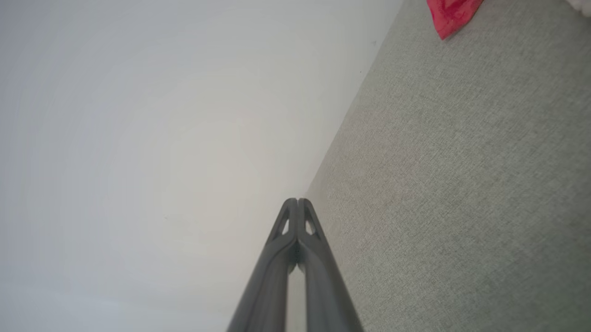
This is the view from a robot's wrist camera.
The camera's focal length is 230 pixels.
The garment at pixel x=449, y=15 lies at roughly 19.2cm from the camera.
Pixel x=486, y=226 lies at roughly 13.4cm from the camera.
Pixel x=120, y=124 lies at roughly 48.6cm from the camera.
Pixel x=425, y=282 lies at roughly 16.2cm from the camera.
